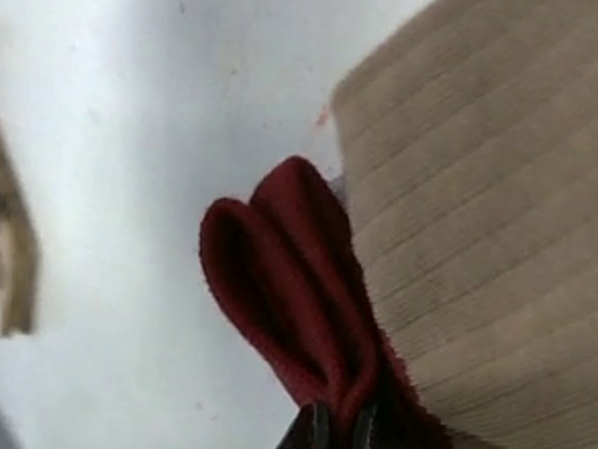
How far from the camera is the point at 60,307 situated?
1.296 feet

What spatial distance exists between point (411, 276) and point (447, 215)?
0.47 inches

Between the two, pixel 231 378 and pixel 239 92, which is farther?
pixel 231 378

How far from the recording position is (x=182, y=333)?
256 mm

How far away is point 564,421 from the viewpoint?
0.359 feet

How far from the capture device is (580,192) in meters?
0.109

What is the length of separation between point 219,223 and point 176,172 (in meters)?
0.085

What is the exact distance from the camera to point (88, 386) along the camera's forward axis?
1.207 feet

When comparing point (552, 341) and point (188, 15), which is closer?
point (552, 341)

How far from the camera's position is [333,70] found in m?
0.166

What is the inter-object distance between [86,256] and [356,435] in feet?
0.791

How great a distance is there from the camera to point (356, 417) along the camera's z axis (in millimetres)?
134

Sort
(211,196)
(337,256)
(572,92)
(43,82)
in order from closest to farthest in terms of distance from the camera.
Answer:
(572,92), (337,256), (211,196), (43,82)

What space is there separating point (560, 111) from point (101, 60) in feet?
0.711

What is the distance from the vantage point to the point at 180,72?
235mm

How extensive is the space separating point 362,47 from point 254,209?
3.7 cm

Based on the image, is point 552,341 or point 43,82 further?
point 43,82

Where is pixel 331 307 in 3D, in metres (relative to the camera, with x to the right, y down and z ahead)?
(0.006, 0.015, 0.148)

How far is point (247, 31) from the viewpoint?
197 millimetres

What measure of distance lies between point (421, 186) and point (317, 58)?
5.1cm

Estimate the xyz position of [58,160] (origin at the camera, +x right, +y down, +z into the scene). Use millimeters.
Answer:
(-103, -27, 362)

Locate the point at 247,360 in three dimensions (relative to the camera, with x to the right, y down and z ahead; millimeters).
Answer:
(-14, 37, 216)

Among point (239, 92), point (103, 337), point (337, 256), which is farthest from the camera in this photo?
point (103, 337)
